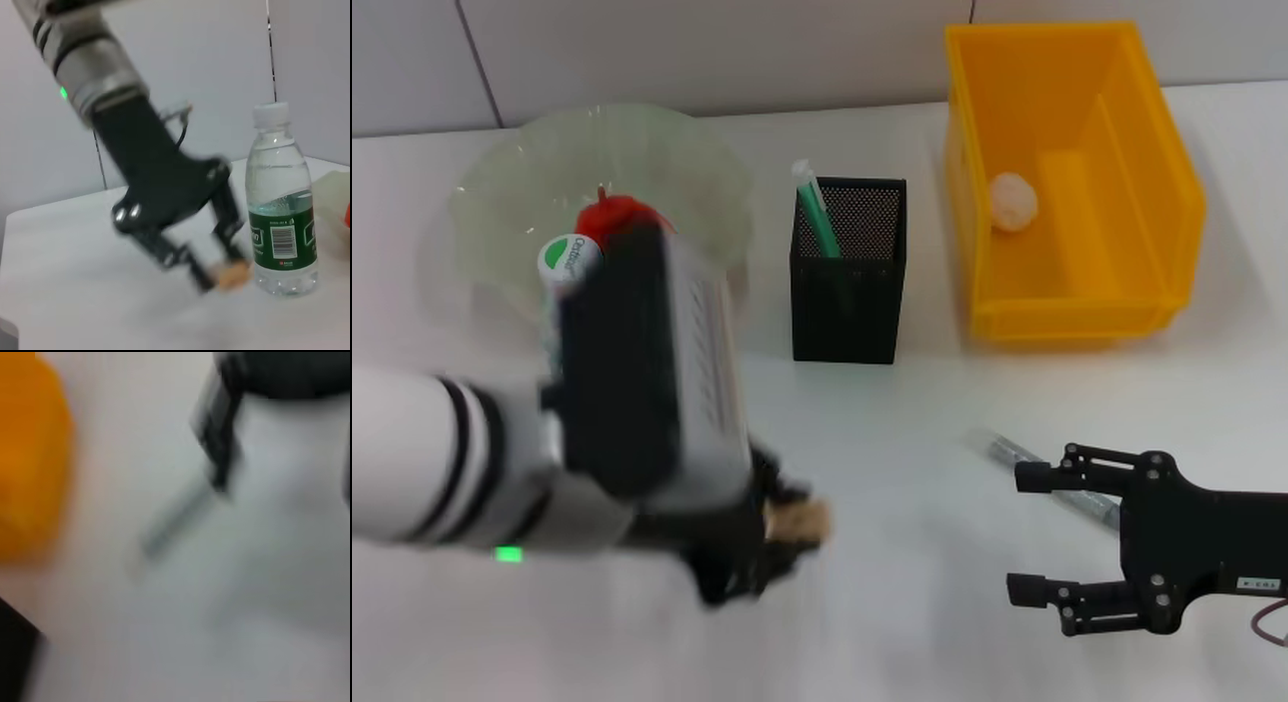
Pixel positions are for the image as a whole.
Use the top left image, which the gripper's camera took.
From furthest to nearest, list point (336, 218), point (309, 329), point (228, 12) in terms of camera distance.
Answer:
point (228, 12)
point (336, 218)
point (309, 329)

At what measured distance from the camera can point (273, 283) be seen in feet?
1.360

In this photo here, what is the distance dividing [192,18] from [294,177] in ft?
1.920

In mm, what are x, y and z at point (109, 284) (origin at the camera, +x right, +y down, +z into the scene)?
(-73, 122, 493)

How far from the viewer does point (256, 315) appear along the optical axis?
0.392m

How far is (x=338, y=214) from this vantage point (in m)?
0.513

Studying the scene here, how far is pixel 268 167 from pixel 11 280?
0.347 meters

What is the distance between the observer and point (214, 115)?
0.940 metres

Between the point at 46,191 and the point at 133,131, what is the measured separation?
1.957 ft

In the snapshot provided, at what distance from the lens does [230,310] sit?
16.04 inches

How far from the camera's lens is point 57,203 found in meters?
0.854

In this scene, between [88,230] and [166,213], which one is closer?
[166,213]

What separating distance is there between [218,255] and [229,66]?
519 millimetres

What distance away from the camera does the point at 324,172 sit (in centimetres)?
79.1

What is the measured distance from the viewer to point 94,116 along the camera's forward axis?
317mm

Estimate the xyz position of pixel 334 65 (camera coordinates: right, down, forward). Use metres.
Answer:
(0.277, -0.191, 0.774)

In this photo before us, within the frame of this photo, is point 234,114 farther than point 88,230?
Yes
